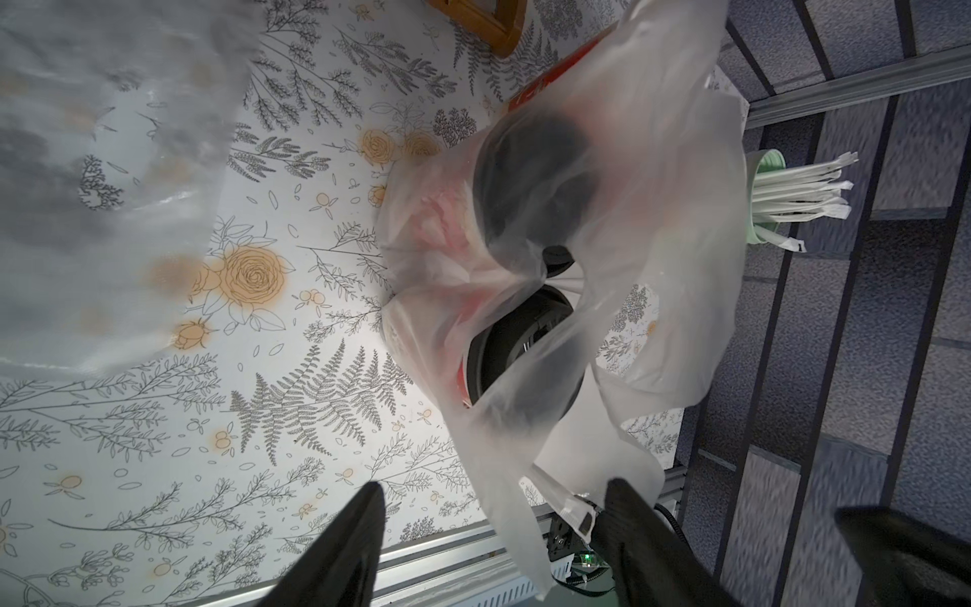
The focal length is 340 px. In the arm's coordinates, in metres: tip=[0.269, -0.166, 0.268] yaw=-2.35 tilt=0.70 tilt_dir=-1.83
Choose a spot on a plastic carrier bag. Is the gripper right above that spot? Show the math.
Plastic carrier bag: at (477, 205)
Where the gripper would land: (319, 328)
Gap right in the picture ~ 0.049 m
Gap up in the picture ~ 0.084 m
Picture right, in the arm's axes = (cos(yaw), sin(yaw)) = (cos(-2.35), sin(-2.35)) = (-0.703, -0.711)
Picture up, in the arm's axes = (-sin(yaw), cos(yaw)) = (0.711, -0.703)
Move = gap right * picture right + gap up * picture up = 0.049 * (-0.703, -0.711) + 0.084 * (0.711, -0.703) = (0.025, -0.094) m
New position = tip + move = (0.269, -0.166) + (0.025, -0.094) = (0.294, -0.260) m
Length of the move = sqrt(0.025**2 + (-0.094)**2) = 0.097 m
Lined up (within 0.02 m)? 0.097 >= 0.02, so no
